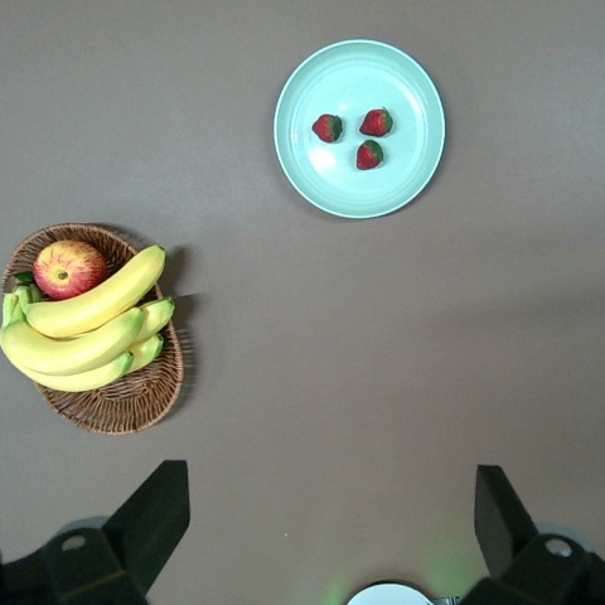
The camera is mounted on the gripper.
Would placing the plate at (359, 195) require less free space than placing the apple at (67, 267)? no
Which would be more likely to stick out past the edges of a small coaster if placed on it, the apple at (67, 267) or the plate at (359, 195)? the plate
Is it true that the apple at (67, 267) is anywhere but the right half of the image? yes
